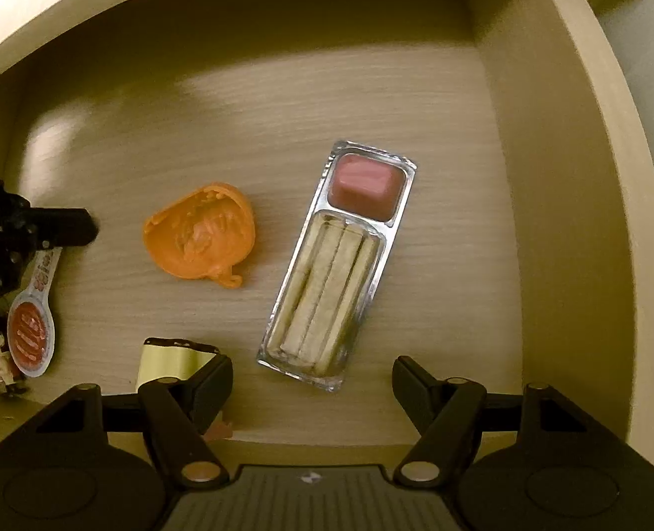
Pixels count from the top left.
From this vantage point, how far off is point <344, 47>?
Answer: 16.5 cm
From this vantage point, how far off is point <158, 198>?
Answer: 17.3 cm
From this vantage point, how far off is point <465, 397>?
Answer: 8.3 cm
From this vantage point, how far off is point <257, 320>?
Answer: 16.3 cm
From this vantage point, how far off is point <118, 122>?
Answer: 18.1 cm
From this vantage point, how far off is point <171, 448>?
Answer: 6.0 cm
